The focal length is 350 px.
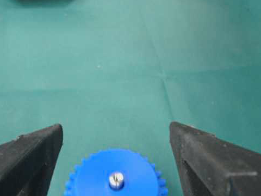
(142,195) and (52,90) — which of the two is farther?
(52,90)

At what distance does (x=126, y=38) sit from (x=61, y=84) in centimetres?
11.7

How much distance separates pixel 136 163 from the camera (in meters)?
0.305

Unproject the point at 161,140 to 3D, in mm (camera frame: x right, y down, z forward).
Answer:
(33, 45, 374)

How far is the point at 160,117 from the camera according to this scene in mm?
394

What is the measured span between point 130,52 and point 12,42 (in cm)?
15.6

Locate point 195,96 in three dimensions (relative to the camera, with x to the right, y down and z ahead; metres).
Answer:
(0.075, -0.001, 0.417)

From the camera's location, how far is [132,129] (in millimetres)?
381

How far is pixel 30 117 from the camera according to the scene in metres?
0.385

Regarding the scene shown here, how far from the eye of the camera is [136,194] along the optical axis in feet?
0.940

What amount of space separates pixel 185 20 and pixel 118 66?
0.136 m

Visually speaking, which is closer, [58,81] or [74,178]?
[74,178]

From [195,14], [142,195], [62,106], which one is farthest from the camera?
[195,14]

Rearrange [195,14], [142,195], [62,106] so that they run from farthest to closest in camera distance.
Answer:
[195,14]
[62,106]
[142,195]

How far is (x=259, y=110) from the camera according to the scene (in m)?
0.410

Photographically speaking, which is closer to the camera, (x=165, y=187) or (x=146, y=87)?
(x=165, y=187)

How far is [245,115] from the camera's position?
1.321ft

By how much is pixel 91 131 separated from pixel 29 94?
90 millimetres

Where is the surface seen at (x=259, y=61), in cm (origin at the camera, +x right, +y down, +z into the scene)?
(16.6, -4.7, 46.5)

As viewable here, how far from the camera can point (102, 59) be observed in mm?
450

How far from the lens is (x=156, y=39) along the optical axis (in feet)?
1.581

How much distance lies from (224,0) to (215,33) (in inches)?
3.27

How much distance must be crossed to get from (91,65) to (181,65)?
0.114 m
